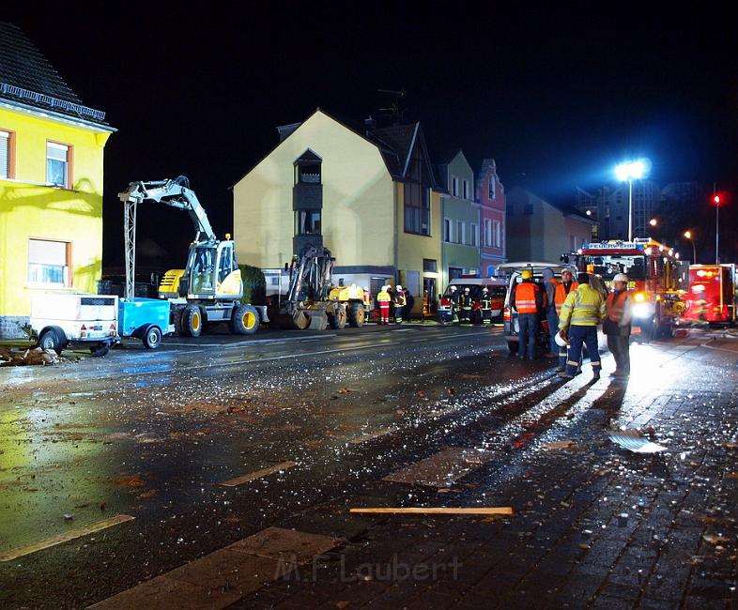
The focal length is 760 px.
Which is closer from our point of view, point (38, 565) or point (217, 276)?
point (38, 565)

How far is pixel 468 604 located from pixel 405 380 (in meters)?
8.84

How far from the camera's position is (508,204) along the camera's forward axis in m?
66.2

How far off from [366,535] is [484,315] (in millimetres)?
30884

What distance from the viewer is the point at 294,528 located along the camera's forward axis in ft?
15.7

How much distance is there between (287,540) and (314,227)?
138ft

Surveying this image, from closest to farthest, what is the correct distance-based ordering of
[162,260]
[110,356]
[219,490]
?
[219,490]
[110,356]
[162,260]

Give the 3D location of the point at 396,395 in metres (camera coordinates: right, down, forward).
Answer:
(0.39, 1.28, 10.73)

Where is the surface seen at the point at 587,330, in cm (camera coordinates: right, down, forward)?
(353, 42, 1231)

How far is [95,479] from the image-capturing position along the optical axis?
6.08 metres

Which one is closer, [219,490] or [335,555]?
[335,555]

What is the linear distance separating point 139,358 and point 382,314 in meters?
19.9

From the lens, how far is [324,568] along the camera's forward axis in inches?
162

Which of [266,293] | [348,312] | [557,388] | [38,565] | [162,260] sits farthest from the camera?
[162,260]

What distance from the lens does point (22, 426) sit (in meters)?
8.40

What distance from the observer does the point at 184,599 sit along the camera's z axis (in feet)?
12.1

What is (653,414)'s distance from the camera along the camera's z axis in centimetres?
901

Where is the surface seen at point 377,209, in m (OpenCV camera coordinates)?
(0.53, -5.61, 44.84)

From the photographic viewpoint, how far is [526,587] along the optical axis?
3832mm

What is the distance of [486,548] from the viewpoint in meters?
4.40

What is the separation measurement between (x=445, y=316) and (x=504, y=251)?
2682 cm

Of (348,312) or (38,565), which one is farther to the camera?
(348,312)

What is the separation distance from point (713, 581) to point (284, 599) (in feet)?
7.15
